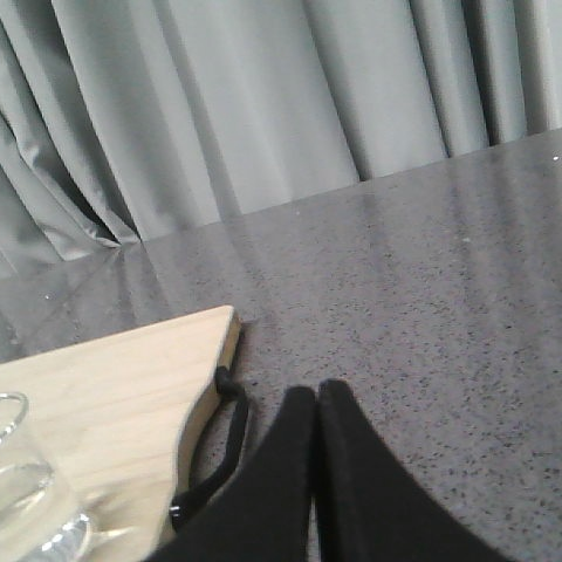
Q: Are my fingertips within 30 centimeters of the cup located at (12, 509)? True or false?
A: True
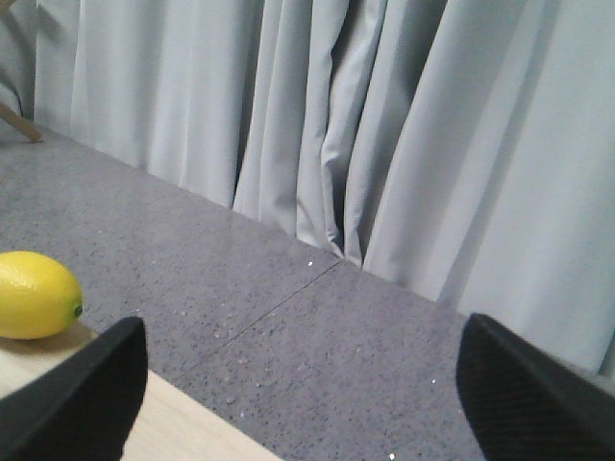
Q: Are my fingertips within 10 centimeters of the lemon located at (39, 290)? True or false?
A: False
